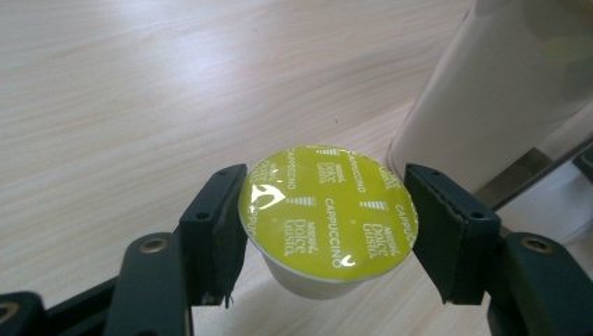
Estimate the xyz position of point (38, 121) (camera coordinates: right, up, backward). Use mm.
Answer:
(-172, 31, -200)

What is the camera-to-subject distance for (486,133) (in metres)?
0.152

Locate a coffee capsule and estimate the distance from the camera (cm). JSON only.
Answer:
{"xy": [329, 210], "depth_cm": 8.0}

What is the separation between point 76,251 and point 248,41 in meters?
0.227

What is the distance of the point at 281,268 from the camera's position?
71 millimetres

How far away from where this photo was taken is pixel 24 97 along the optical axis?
21.0 cm

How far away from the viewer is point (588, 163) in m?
0.142

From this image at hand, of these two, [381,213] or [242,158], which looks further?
[242,158]

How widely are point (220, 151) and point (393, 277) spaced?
138 mm

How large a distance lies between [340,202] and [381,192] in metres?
0.013

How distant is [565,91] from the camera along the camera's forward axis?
120mm

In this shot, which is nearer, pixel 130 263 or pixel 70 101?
pixel 130 263

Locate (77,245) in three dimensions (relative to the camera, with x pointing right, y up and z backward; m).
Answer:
(-0.115, -0.041, -0.158)

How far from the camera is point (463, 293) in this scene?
0.074 metres

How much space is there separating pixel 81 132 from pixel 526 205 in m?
0.268

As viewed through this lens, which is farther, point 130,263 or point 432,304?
point 432,304

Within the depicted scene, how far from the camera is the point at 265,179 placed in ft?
0.285

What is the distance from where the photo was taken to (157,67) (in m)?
0.251
